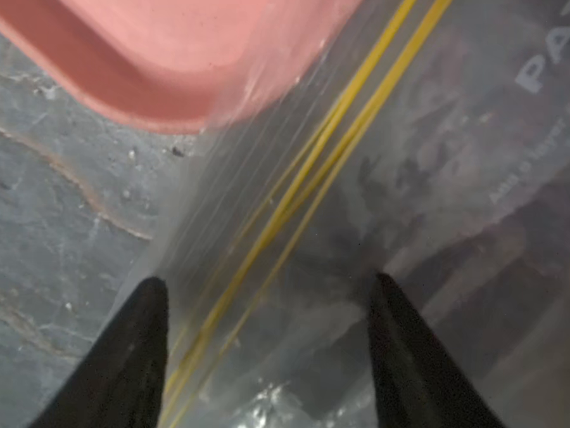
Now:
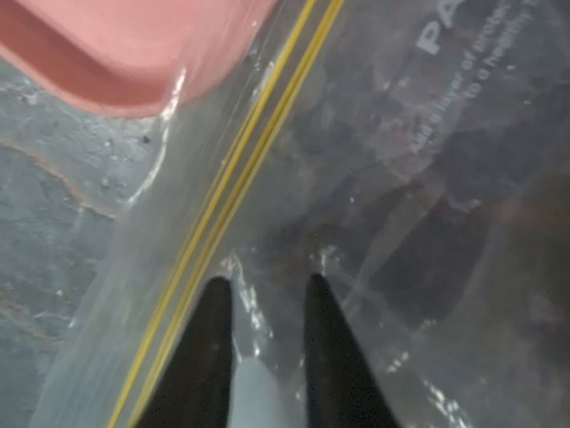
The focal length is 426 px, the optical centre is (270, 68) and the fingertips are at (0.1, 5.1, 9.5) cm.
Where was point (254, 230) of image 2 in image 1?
[296, 267]
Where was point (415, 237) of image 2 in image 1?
[480, 296]
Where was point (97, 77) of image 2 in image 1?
[125, 78]
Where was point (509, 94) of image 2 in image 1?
out of view
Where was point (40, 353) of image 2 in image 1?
[44, 366]
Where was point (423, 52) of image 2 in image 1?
[521, 89]
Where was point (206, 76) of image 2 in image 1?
[258, 92]
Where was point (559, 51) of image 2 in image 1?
out of view
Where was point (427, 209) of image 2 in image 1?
[500, 267]
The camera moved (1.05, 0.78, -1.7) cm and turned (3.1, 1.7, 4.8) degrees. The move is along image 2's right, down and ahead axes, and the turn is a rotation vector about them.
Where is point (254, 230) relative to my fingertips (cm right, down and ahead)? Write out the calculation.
Match in image 1: (296, 267)
Lens distortion: small
Corrected for the turn = (296, 267) rotated by (-3.1, -1.7, -4.8) degrees = (302, 293)
Parallax in y = 293 - 230 = 63 px
Pixels from centre = 293 - 68 = 225 px
Depth = (focal length * move down - pixels from centre * move ahead) / parallax = (426 * 0.78 - 225 * (-1.7)) / 63 = (332.28 - (-382.5)) / 63 = 714.78 / 63 = 11.3 cm
Right of the camera: about -0.4 cm
Down from the camera: about 4.0 cm
Offset = (right, down, depth) - fingertips = (-0.4, 4.0, 11.3) - (0.1, 5.1, 9.5) = (-0.5, -1.1, 1.8) cm
Between the fingers? no
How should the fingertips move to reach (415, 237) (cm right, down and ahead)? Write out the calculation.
Match in image 1: (480, 296)
Lens distortion: small
Corrected for the turn = (480, 296) rotated by (-3.1, -1.7, -4.8) degrees = (490, 304)
Parallax in x = 490 - 415 = 75 px
Pixels from centre = 490 - 270 = 220 px
Depth = (focal length * move right - pixels from centre * move ahead) / parallax = (426 * 1.05 - 220 * (-1.7)) / 75 = (447.3 - (-374)) / 75 = 821.3 / 75 = 11.0 cm
Right of the camera: about 3.7 cm
Down from the camera: about 4.0 cm
Offset = (right, down, depth) - fingertips = (3.7, 4.0, 11.0) - (0.1, 5.1, 9.5) = (3.6, -1.1, 1.5) cm
Between the fingers? no
